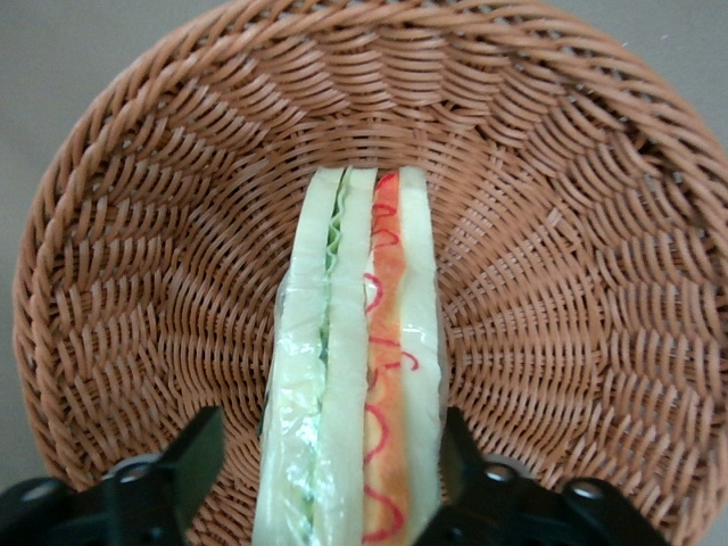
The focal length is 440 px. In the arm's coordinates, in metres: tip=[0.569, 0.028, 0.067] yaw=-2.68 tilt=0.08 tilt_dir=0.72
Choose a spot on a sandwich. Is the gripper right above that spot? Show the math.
Sandwich: pixel (357, 340)
Spot straight below the gripper: (334, 420)
Gap right in the picture ≈ 0.012 m
Gap up in the picture ≈ 0.039 m
Picture right, in the arm's axes = (cos(yaw), sin(yaw)) = (cos(-2.68), sin(-2.68)) = (-0.895, -0.445)
Picture up, in the arm's axes = (-sin(yaw), cos(yaw)) = (0.445, -0.895)
Move = gap right × picture right + gap up × picture up = 0.012 × (-0.895, -0.445) + 0.039 × (0.445, -0.895) = (0.007, -0.040) m
New position = tip + move = (0.569, 0.028) + (0.007, -0.040) = (0.576, -0.012) m
Length of the move = √(0.007² + (-0.040)²) = 0.041 m
Lined up (within 0.02 m)? 0.041 ≥ 0.02, so no
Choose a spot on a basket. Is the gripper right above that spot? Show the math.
Basket: pixel (149, 284)
Spot straight below the gripper: (334, 420)
Gap right in the picture ≈ -0.096 m
Gap up in the picture ≈ 0.041 m
Picture right, in the arm's axes = (cos(yaw), sin(yaw)) = (cos(-2.68), sin(-2.68)) = (-0.895, -0.445)
Picture up, in the arm's axes = (-sin(yaw), cos(yaw)) = (0.445, -0.895)
Move = gap right × picture right + gap up × picture up = -0.096 × (-0.895, -0.445) + 0.041 × (0.445, -0.895) = (0.104, 0.006) m
New position = tip + move = (0.569, 0.028) + (0.104, 0.006) = (0.673, 0.034) m
Length of the move = √(0.104² + 0.006²) = 0.104 m
Lined up (within 0.02 m)? 0.104 ≥ 0.02, so no
